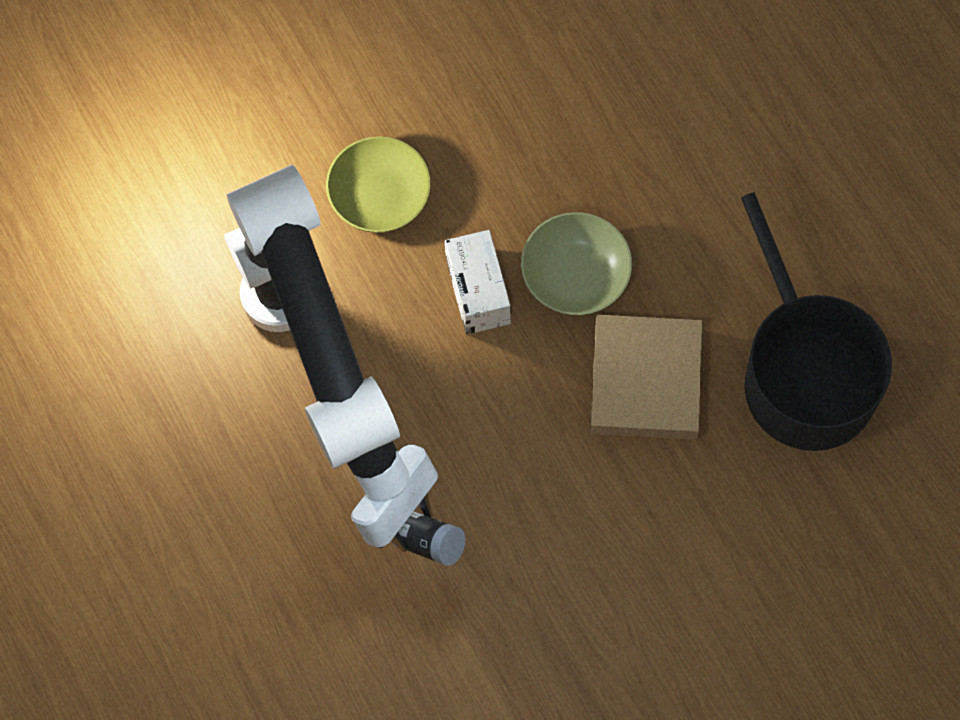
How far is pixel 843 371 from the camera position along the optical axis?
3.299m

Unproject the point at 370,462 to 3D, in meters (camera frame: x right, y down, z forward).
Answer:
(-0.136, 0.127, 2.802)

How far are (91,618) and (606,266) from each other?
90.9 cm

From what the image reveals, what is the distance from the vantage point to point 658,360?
327.0 cm

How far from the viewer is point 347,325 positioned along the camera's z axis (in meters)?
3.336

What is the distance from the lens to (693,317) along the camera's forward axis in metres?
3.334

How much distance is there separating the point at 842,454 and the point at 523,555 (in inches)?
19.11

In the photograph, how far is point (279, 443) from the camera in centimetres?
327.5

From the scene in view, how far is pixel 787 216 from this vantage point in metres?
3.388

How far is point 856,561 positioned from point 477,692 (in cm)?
57.0

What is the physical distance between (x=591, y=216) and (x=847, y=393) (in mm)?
457

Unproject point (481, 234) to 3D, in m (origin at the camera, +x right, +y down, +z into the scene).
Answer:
(0.002, -0.184, 3.302)

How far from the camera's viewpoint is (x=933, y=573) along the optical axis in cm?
319.8

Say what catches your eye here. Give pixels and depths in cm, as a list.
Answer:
- box (477, 282): 327.6 cm
- pot (812, 361): 330.5 cm

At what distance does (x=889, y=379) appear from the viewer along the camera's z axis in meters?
3.176
